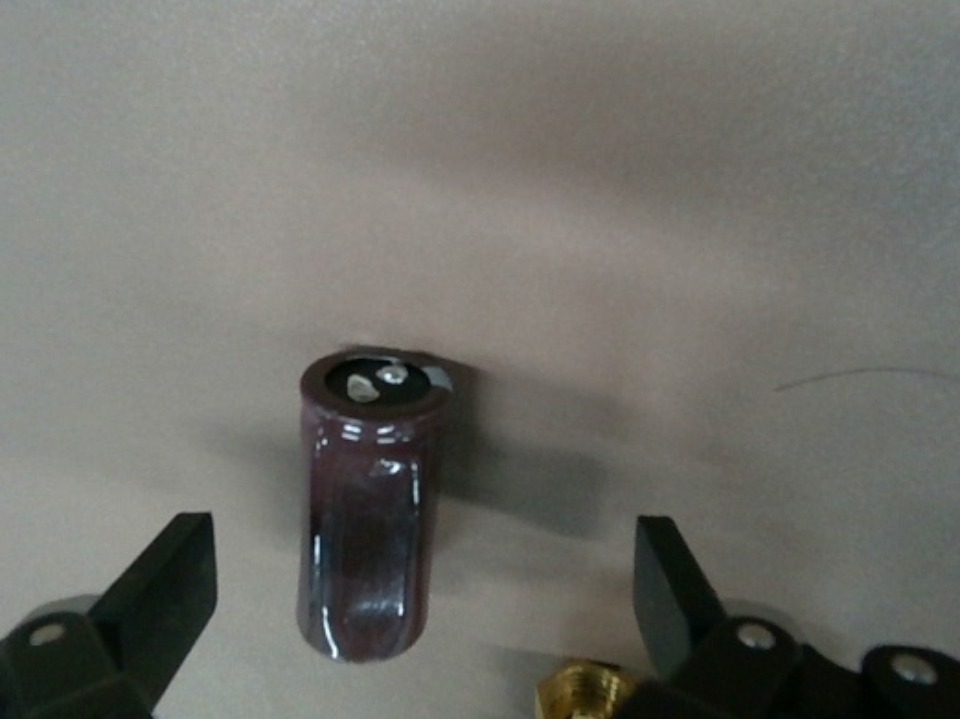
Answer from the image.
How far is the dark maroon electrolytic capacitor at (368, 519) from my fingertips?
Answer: ~33 mm.
